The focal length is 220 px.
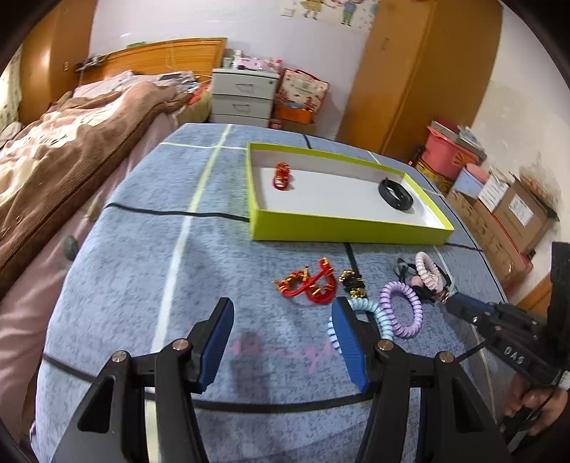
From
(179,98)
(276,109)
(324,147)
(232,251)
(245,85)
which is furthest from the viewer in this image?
(276,109)

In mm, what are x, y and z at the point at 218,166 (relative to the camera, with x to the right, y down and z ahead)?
(-83, -104, 268)

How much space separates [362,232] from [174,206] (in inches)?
7.48

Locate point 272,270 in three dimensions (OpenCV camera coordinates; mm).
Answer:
(-7, 20, 176)

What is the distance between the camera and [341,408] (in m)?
0.107

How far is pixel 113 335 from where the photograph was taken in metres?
0.105

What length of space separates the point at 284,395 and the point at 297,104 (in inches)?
67.52

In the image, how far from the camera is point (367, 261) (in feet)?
0.671

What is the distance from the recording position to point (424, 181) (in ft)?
1.389

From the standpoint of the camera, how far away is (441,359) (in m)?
0.060

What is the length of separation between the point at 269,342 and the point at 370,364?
8.2cm

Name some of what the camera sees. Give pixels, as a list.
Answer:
- pale blue spiral band [370, 313]

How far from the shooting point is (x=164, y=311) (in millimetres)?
130

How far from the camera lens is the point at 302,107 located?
1404 millimetres

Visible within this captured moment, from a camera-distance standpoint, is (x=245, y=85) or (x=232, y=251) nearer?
(x=232, y=251)

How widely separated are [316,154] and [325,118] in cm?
165.3

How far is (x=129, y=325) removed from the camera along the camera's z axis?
115mm

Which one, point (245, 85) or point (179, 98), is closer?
point (179, 98)
